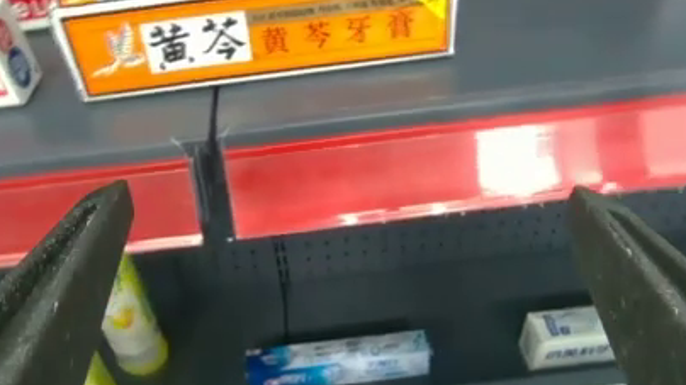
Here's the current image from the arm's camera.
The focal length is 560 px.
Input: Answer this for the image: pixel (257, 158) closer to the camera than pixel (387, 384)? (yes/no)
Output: Yes
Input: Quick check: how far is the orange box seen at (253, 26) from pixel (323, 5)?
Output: 3.4 cm
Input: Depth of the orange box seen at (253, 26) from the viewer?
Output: 26.8 cm
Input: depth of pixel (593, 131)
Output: 25.1 cm
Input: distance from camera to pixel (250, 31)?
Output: 27.0 cm
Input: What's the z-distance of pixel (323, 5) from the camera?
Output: 26.5 cm
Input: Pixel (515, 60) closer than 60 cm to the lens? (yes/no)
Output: Yes
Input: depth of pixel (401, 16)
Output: 27.1 cm
